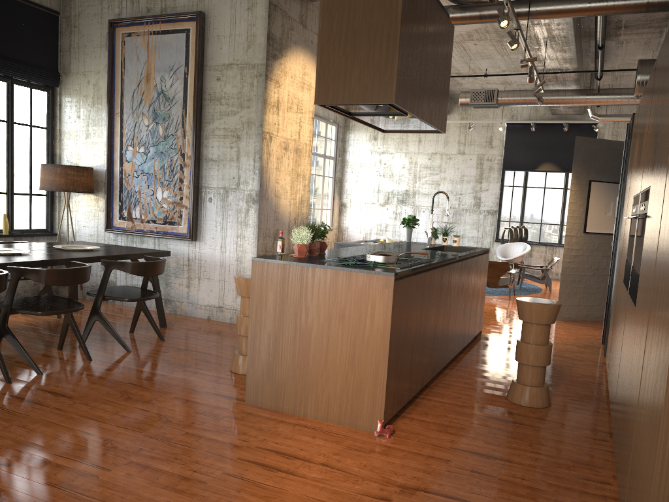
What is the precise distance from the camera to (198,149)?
804 cm

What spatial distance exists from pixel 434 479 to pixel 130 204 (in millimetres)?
6504

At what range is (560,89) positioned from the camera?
41.2 ft

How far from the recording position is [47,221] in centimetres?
921

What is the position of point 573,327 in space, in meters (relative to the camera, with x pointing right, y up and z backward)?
(3.88, -0.94, -9.40)

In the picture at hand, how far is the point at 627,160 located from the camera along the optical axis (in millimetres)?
6888

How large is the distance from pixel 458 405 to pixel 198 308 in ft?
14.4

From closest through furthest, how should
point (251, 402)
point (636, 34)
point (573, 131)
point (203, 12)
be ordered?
point (251, 402), point (203, 12), point (636, 34), point (573, 131)

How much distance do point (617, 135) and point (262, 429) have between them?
14975 millimetres

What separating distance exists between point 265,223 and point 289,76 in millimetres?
2115

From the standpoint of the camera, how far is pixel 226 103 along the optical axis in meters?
7.87

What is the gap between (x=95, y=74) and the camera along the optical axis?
878cm

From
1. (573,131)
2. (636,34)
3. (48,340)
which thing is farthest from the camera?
(573,131)

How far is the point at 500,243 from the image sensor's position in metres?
17.4

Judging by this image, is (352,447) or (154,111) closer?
(352,447)

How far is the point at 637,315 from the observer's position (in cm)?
359

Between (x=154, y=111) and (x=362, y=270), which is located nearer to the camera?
(x=362, y=270)

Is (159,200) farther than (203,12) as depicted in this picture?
Yes

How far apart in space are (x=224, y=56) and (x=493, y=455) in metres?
6.16

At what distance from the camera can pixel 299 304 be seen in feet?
15.3

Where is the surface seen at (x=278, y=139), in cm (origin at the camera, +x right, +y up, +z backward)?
(-78, 181, -807)

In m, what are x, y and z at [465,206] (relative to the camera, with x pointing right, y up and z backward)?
(4.01, 1.92, -17.72)

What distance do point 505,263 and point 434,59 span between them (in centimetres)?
752
